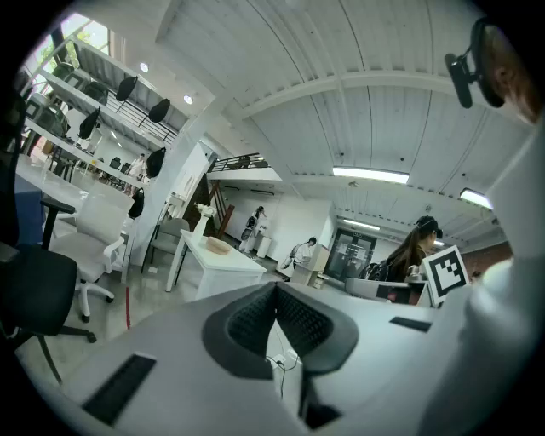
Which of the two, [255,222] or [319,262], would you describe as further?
[255,222]

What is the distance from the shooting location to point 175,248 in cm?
136.0

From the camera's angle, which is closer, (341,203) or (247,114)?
(247,114)

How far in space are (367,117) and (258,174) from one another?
3.442 metres

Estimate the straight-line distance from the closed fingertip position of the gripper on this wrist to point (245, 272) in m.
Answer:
0.921

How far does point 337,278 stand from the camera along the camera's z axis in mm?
4881

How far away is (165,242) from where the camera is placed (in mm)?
1409

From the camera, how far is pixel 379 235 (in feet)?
14.197

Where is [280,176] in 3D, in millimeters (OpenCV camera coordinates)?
(210, -1101, 3182)

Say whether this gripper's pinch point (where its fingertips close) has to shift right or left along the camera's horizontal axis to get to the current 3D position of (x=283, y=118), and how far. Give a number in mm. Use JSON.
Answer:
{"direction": "right", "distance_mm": 168}

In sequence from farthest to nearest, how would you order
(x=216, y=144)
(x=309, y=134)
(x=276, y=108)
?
(x=216, y=144), (x=309, y=134), (x=276, y=108)

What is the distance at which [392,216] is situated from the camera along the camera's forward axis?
304.7cm

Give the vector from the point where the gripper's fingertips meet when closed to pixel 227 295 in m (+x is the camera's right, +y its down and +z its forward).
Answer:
(-0.038, -0.002, -0.032)

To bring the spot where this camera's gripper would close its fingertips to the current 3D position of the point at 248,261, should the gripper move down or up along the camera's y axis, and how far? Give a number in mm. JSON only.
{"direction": "down", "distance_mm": 345}

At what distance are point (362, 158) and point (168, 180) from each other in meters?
2.970

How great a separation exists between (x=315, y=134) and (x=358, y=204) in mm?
2659

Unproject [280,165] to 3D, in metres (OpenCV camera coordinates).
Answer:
(0.200, -1.320, 2.988)

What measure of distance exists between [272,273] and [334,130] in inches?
150.98

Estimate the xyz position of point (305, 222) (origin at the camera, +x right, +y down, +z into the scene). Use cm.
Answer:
(106.4, 9.4, 408.1)

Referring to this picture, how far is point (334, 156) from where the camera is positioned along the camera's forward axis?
2.117 metres

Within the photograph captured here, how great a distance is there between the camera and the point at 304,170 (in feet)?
9.948

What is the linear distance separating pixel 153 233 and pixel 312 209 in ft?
13.146

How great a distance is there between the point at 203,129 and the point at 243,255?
179.9 cm

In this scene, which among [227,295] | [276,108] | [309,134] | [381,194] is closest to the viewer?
[227,295]

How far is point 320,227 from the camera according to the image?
379.3 centimetres

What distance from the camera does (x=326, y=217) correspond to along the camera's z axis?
3.800 m
